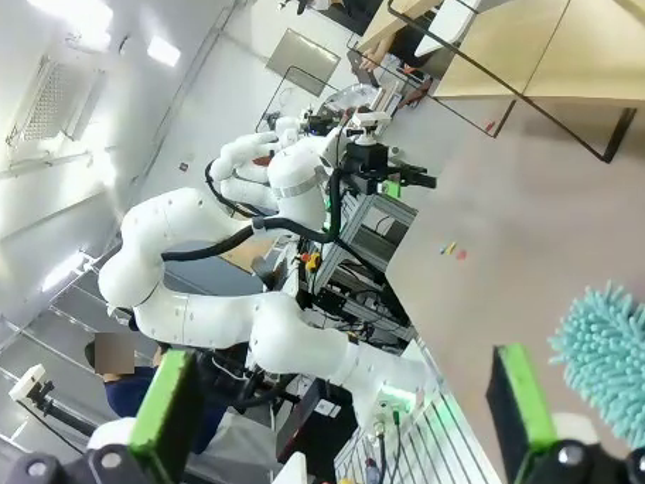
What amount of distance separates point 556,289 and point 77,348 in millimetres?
4266

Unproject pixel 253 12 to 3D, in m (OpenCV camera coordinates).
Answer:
(-0.759, -2.532, 5.221)

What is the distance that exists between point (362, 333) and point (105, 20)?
2.632 metres

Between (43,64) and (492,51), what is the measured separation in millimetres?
2726

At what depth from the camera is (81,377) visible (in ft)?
12.145

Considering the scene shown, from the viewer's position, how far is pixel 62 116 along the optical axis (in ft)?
10.336

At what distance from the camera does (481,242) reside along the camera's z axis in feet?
2.844

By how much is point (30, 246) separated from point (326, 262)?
2.588 metres

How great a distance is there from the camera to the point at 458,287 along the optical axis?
86.6 cm

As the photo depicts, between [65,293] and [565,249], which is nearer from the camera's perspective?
[565,249]

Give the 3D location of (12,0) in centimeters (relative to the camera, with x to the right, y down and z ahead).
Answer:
(-151.0, -115.3, 195.9)

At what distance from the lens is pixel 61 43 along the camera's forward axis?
8.651ft

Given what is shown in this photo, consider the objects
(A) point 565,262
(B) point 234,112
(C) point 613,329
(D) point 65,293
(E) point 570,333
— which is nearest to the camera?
(C) point 613,329

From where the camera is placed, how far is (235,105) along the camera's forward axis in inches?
215.61

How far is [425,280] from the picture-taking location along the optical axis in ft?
3.307

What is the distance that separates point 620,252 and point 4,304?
13.668 feet

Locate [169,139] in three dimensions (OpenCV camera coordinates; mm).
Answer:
(-1738, -1151, 5528)

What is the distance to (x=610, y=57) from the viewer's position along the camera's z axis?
1.376 ft

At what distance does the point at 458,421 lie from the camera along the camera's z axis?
89.6 centimetres

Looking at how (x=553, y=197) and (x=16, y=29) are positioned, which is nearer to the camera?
(x=553, y=197)

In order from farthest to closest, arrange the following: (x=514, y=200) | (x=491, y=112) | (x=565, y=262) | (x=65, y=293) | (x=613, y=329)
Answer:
(x=65, y=293) → (x=491, y=112) → (x=514, y=200) → (x=565, y=262) → (x=613, y=329)

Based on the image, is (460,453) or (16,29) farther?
(16,29)

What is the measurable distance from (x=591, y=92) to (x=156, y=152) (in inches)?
221.60
